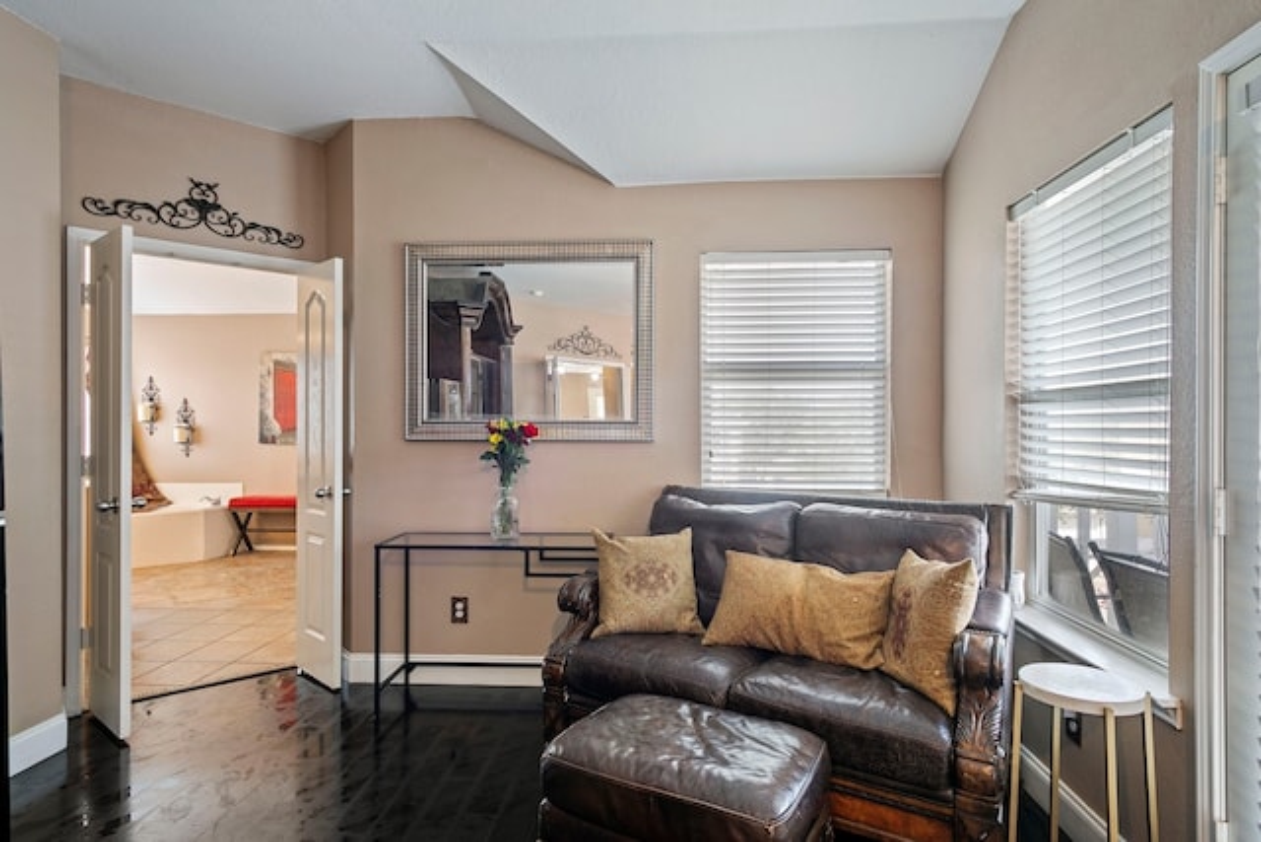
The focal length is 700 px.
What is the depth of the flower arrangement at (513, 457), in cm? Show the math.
Edges: (509, 418), (509, 488)
Real size: about 33.1 cm
Size in pixels = 488 - 418 = 70 px
Depth = focal length * real size / size in pixels = 700 * 33.1 / 70 = 331.0 cm
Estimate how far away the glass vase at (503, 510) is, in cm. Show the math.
Edges: (505, 486), (504, 540)
Real size: about 26.1 cm
Size in pixels = sqrt((505 - 504)^2 + (540 - 486)^2) = 54 px
Depth = focal length * real size / size in pixels = 700 * 26.1 / 54 = 338.3 cm
